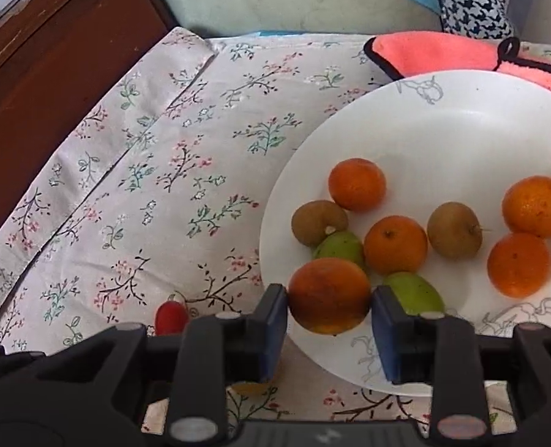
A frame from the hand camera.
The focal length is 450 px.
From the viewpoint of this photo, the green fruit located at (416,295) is 19.3cm away.
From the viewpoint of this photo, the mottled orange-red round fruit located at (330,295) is 13.6cm away.
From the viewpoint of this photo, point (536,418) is 5.4cm away.
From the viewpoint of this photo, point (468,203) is 23.1cm away.
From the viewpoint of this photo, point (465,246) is 20.0cm away.
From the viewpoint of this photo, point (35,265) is 39.4cm away.
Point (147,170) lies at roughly 39.5cm from the camera.
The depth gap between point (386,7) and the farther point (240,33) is 12.9cm.
